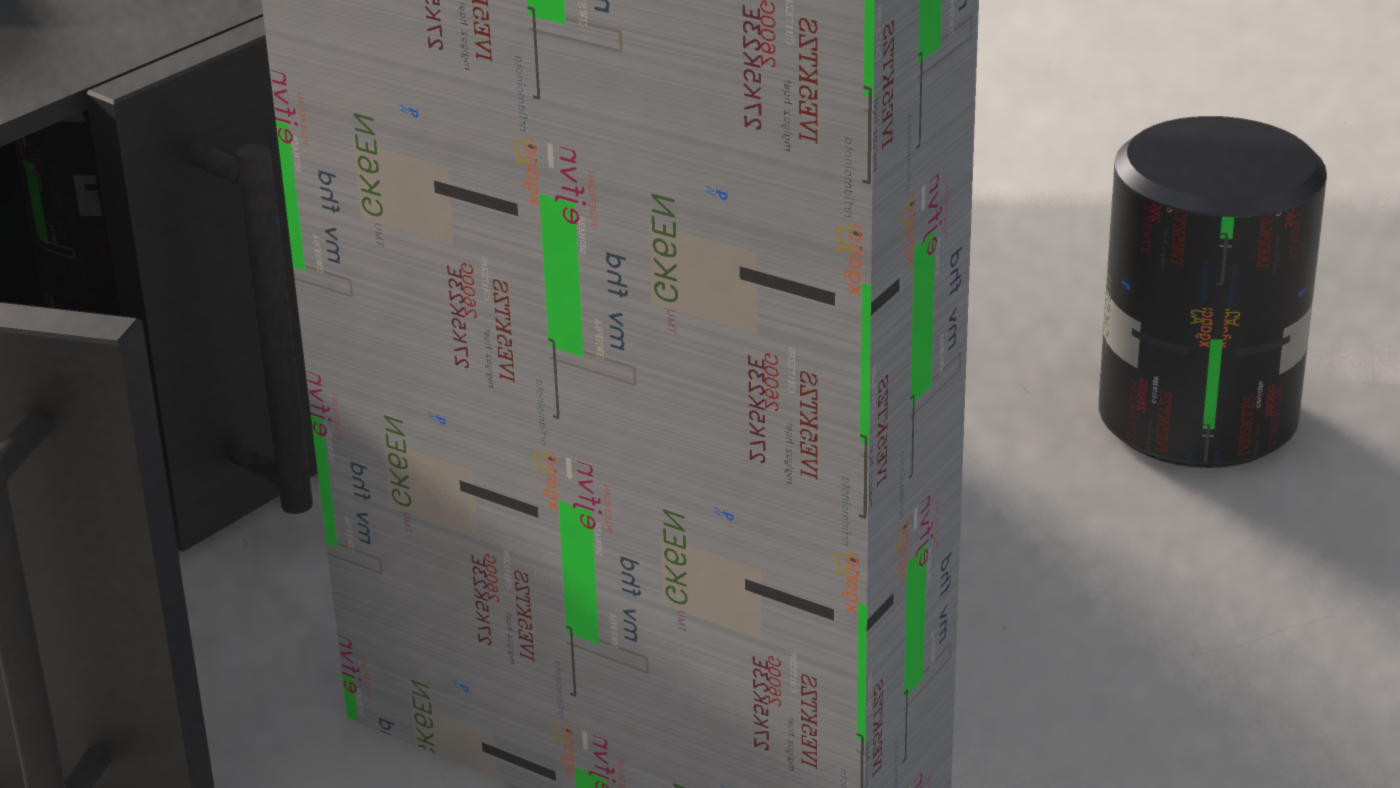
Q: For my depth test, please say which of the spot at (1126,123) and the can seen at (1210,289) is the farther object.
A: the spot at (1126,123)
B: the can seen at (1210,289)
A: A
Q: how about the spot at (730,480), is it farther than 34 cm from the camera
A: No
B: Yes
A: B
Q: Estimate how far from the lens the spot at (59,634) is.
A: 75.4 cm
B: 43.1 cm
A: A
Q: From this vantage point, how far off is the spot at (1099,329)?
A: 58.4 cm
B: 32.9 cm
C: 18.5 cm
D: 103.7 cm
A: D
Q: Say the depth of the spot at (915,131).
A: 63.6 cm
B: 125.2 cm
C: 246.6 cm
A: A
